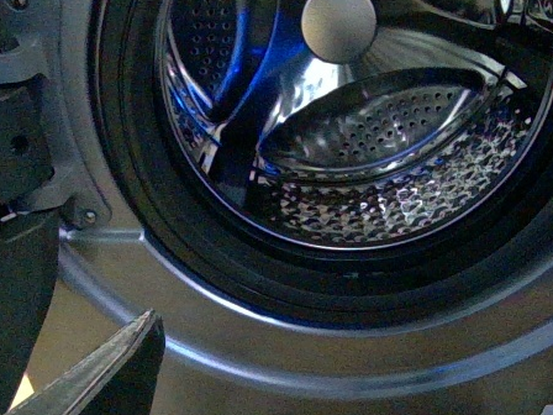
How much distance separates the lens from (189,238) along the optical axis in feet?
1.344

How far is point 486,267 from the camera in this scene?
0.420 m

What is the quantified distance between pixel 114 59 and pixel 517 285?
35.5 centimetres

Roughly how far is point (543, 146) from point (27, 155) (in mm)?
380

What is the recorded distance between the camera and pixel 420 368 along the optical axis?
460mm

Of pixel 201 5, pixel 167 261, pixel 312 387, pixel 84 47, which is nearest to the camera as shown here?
pixel 84 47

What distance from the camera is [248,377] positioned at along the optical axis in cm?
46.3

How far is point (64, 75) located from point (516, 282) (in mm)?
377

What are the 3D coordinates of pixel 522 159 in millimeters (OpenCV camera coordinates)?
(214, -41, 415)

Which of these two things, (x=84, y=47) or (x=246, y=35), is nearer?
(x=84, y=47)

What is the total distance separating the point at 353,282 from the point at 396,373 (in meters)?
0.101

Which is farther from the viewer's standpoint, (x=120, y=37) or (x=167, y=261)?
(x=167, y=261)

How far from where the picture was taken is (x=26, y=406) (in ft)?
0.237

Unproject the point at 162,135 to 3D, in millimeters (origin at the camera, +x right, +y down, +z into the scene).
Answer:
(-88, -56, 396)

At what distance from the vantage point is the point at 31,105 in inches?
12.30

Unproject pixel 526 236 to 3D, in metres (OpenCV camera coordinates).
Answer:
(0.209, 0.024, 0.396)

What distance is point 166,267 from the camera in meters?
0.407

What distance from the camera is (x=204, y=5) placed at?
0.662 meters

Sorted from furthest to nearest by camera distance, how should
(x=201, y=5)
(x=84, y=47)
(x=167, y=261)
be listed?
(x=201, y=5) → (x=167, y=261) → (x=84, y=47)

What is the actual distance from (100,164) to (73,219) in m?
0.053

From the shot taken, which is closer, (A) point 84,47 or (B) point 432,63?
(A) point 84,47

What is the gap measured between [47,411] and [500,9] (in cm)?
66.7

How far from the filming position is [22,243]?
0.323 metres
